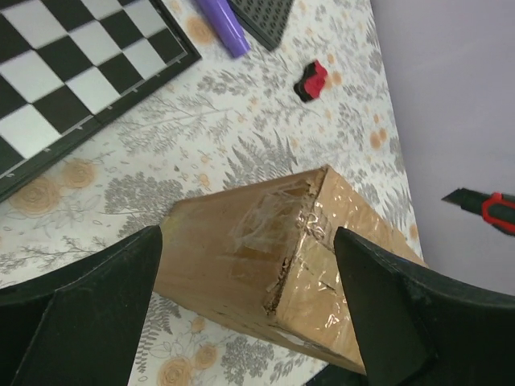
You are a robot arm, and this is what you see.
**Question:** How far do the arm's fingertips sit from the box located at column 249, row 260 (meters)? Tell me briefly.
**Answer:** My estimate: 0.048 m.

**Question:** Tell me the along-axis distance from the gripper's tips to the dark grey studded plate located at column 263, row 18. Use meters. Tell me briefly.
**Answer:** Around 0.425 m to go.

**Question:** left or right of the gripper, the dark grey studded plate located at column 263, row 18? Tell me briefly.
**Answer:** right

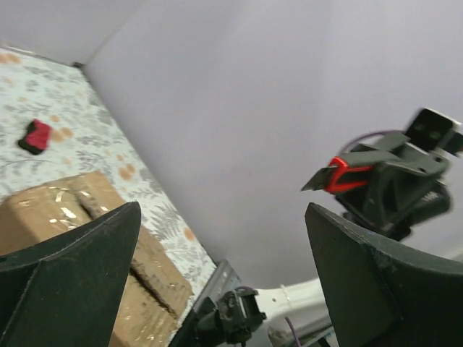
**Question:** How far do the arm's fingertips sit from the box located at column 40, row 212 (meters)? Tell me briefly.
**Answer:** My estimate: 0.151 m.

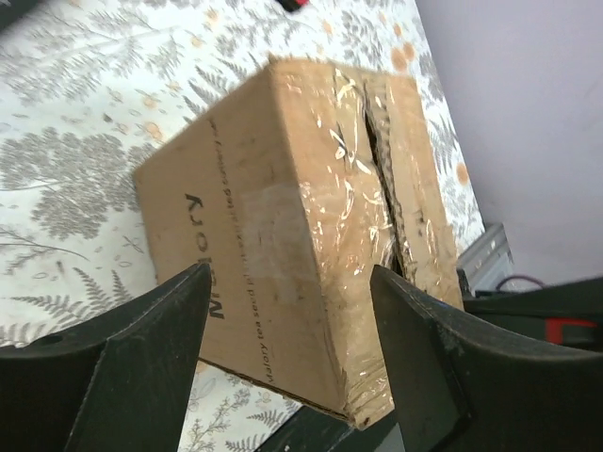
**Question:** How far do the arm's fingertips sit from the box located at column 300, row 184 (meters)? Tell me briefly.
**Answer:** My estimate: 0.037 m.

